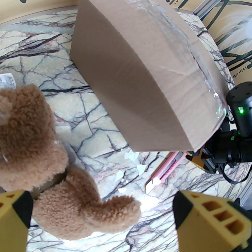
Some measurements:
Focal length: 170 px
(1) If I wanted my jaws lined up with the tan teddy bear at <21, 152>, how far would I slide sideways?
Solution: Left: 2.8 inches
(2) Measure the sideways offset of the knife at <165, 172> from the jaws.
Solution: Right: 5.4 inches
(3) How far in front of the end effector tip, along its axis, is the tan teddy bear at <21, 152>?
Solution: 2.2 inches
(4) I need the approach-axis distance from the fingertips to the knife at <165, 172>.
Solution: 6.3 inches
